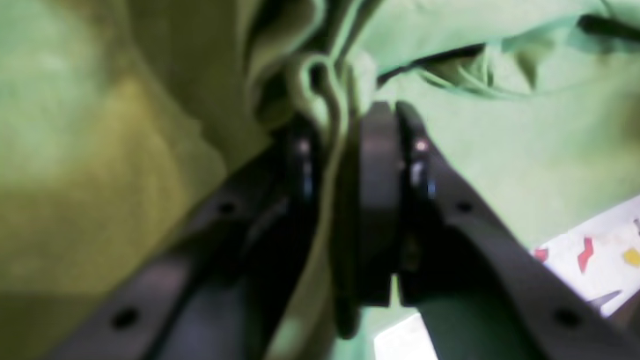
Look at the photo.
Query: How long would a straight line from the spot at x=562, y=115 to the spot at x=153, y=30 be?
[1] 39.4cm
[2] 18.5cm
[3] 8.7cm
[4] 4.1cm
Result: [2] 18.5cm
Query: Tell me how far it is between the spot at x=209, y=351 and the spot at x=245, y=302.
Result: 1.3cm.
Query: Ranking the spot at x=153, y=30 and the spot at x=562, y=115 by distance from the camera, which comes out farther?
[1] the spot at x=562, y=115
[2] the spot at x=153, y=30
Result: [1] the spot at x=562, y=115
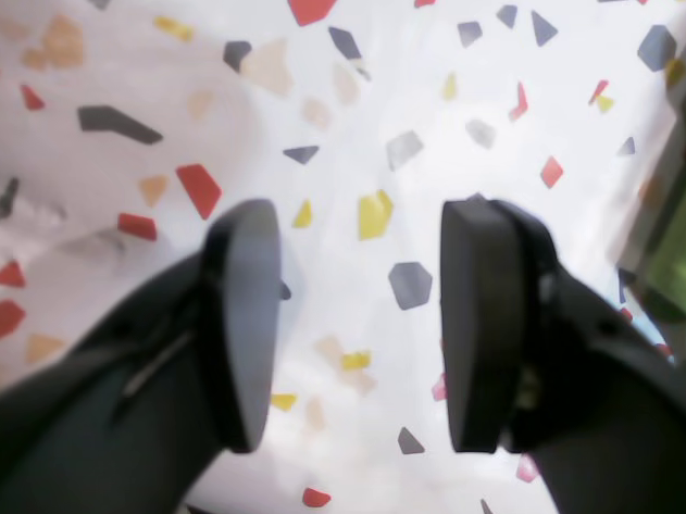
Query: How long would a straight line from the spot at x=502, y=347 to the table at x=122, y=72 be?
[1] 19.9cm
[2] 4.5cm
[3] 12.1cm
[4] 7.3cm
Result: [3] 12.1cm
Query: Tell me how far it is between the spot at x=85, y=362 and the spot at x=552, y=4.
[1] 16.8cm
[2] 8.2cm
Result: [1] 16.8cm
Query: Ranking the spot at x=552, y=4 and the table at x=122, y=72 by distance from the camera, which comes out farther?
[1] the table at x=122, y=72
[2] the spot at x=552, y=4
Result: [2] the spot at x=552, y=4
